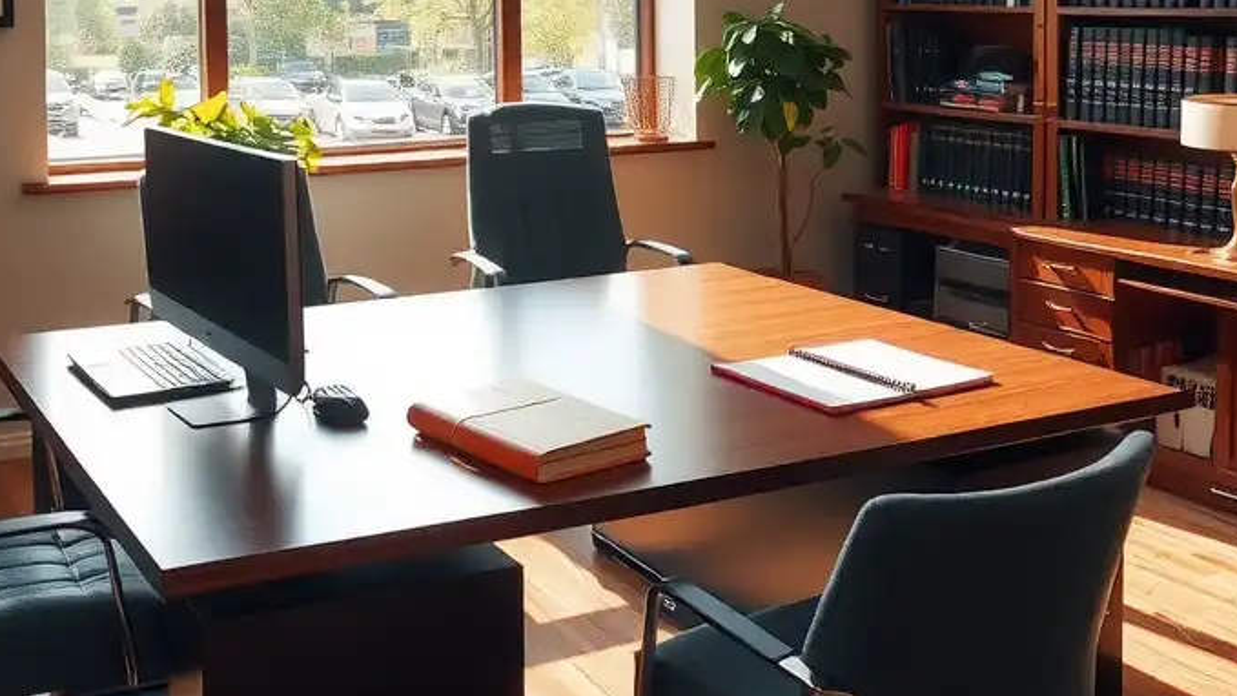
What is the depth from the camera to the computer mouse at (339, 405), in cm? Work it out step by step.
Edge pixels: (310, 409), (368, 409)
Real size across the view ≈ 9.6 cm
Size in the image = 368 − 310 = 58 px
Focal length ≈ 1690 px
Distance from the camera = focal length × real size ÷ size in the image = 1690 × 9.6 ÷ 58 = 279.7 cm
